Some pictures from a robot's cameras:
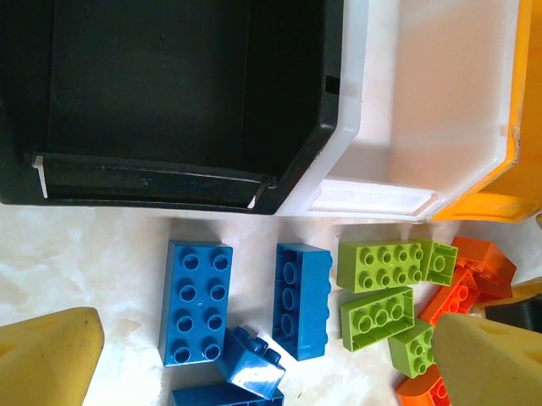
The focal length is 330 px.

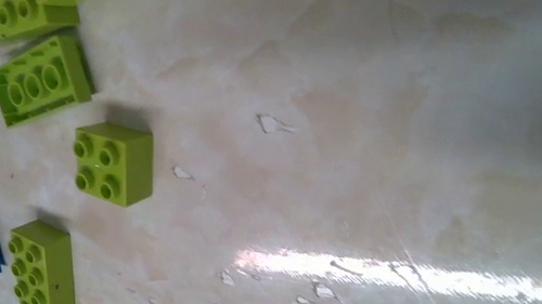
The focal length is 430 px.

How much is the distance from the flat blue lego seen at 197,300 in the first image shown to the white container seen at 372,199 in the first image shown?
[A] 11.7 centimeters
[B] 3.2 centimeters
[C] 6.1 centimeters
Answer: [A]
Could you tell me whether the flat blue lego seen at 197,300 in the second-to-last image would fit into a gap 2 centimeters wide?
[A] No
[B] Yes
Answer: [A]
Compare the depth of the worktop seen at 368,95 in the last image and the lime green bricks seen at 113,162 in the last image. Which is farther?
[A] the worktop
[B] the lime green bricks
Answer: [B]
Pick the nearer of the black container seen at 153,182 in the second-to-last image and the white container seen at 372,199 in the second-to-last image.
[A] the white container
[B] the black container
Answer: [B]
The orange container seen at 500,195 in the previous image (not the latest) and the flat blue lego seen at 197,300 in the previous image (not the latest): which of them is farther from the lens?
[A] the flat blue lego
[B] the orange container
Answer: [B]
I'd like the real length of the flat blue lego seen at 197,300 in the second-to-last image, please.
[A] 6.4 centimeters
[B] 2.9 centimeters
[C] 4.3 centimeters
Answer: [A]
